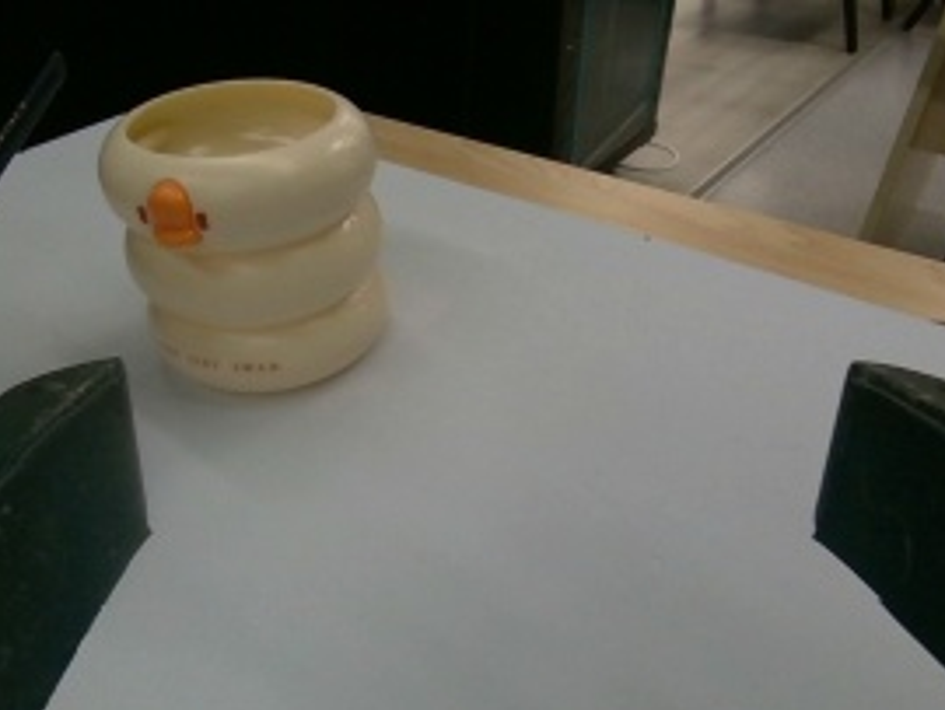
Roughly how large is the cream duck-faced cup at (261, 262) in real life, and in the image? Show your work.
Actual size ≈ 12.7 cm
Endpoints: (217, 85), (293, 387)
Size in the image = sqrt((293 - 217)^2 + (387 - 85)^2) = 311 px
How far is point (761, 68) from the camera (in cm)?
269.9
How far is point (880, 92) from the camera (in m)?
2.460
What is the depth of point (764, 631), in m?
0.225
